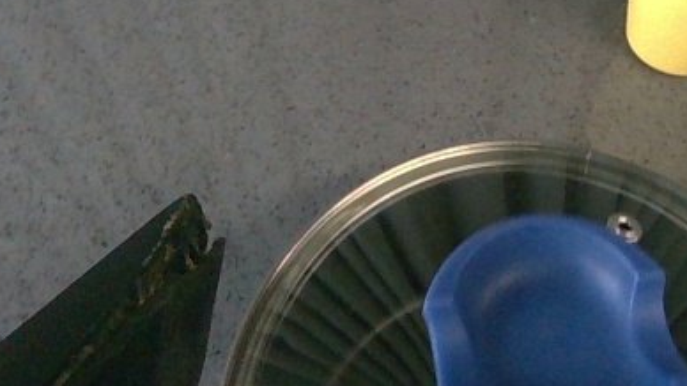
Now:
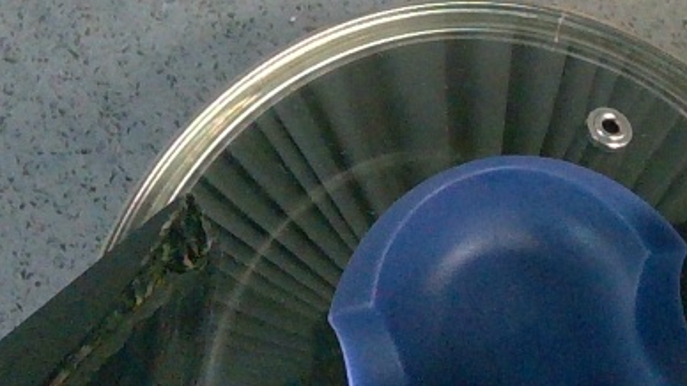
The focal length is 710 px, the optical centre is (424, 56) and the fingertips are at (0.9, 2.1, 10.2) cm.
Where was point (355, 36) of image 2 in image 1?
[426, 168]
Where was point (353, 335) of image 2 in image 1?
[437, 320]
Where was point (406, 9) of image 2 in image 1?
[467, 147]
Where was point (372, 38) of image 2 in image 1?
[441, 169]
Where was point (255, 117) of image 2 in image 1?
[343, 238]
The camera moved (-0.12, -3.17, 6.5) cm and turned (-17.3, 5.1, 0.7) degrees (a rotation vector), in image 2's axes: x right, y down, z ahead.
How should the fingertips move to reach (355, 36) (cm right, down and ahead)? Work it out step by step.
In image 1: (426, 168)
Lens distortion: small
Corrected for the turn = (426, 168) rotated by (17.3, -5.1, -0.7) degrees = (362, -48)
Parallax in y = -48 - 36 = -84 px
Pixels from centre = -48 - 56 = -104 px
Depth = (focal length * move down - pixels from centre * move ahead) / parallax = (710 * (-3.17) - (-104) * 6.5) / (-84) = (-2250.7 - (-676)) / (-84) = -1574.7 / (-84) = 18.7 cm
Right of the camera = (x - centre x) * depth / focal length = (355 - 424) * 18.7 / 710 = -1.8 cm
Down from the camera = (y - centre y) * depth / focal length = (36 - 56) * 18.7 / 710 = -0.5 cm
Offset = (right, down, depth) - fingertips = (-1.8, -0.5, 18.7) - (0.9, 2.1, 10.2) = (-2.7, -2.6, 8.5) cm
Would closing now pinch that exact spot? no
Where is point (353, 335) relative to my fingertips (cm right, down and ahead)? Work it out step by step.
In image 1: (437, 320)
Lens distortion: small
Corrected for the turn = (437, 320) rotated by (17.3, -5.1, -0.7) degrees = (376, 95)
Parallax in y = 95 - 335 = -240 px
Pixels from centre = 95 - 56 = 39 px
Depth = (focal length * move down - pixels from centre * move ahead) / parallax = (710 * (-3.17) - 39 * 6.5) / (-240) = (-2250.7 - 253.5) / (-240) = -2504.2 / (-240) = 10.4 cm
Right of the camera = (x - centre x) * depth / focal length = (353 - 424) * 10.4 / 710 = -1.0 cm
Down from the camera = (y - centre y) * depth / focal length = (335 - 56) * 10.4 / 710 = 4.1 cm
Offset = (right, down, depth) - fingertips = (-1.0, 4.1, 10.4) - (0.9, 2.1, 10.2) = (-1.9, 2.0, 0.2) cm
Would closing now pinch that exact spot? no
